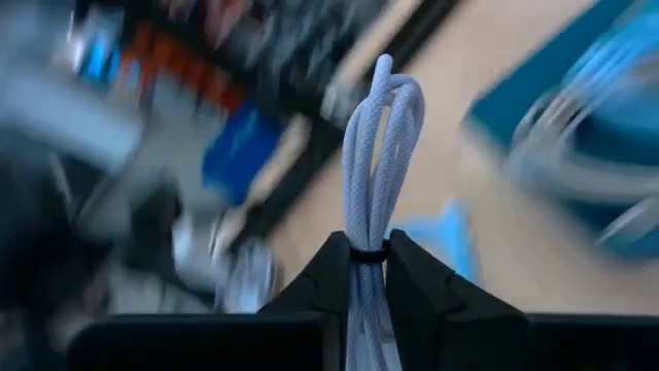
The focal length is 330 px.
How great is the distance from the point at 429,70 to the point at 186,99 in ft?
7.696

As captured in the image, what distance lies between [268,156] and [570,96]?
2.054 metres

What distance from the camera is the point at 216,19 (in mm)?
1868

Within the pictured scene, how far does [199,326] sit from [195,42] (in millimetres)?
454

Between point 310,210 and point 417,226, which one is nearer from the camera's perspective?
point 417,226

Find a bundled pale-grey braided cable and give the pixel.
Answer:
(376, 144)

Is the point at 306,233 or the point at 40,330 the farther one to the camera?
the point at 306,233

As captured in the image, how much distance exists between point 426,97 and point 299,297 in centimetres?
46.0

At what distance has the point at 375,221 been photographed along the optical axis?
0.322ft

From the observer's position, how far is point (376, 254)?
0.097 m

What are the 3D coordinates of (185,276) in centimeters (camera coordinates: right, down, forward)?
(-19.1, 11.7, 43.4)

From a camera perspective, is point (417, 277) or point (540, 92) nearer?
point (417, 277)

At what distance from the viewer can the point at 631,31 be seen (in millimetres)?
283

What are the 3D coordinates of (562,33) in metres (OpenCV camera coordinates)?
(0.213, -0.142, 0.304)

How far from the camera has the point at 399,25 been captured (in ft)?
1.900

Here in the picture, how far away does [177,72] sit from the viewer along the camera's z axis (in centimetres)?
228.8

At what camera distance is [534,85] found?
1.082 ft

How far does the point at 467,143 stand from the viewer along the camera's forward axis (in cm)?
39.1
